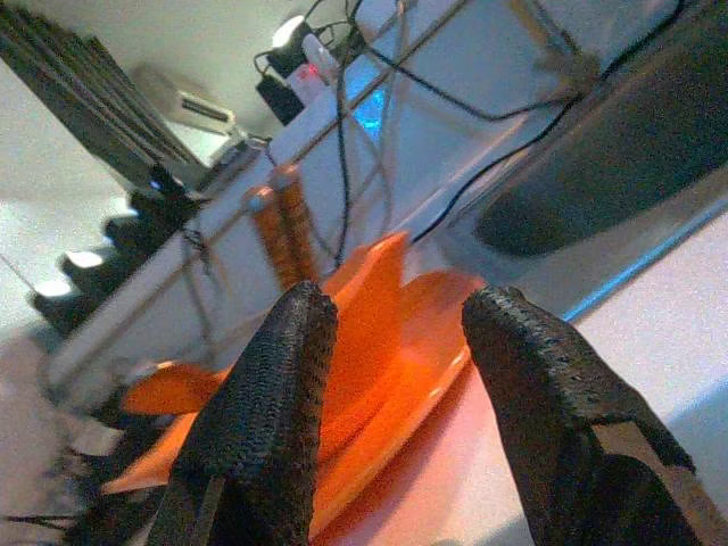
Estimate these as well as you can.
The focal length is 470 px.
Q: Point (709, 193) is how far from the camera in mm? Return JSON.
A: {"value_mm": 172}
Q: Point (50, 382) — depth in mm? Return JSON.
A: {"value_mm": 787}
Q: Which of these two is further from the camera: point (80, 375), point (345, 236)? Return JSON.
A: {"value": "point (80, 375)"}
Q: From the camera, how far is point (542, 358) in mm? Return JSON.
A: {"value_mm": 70}
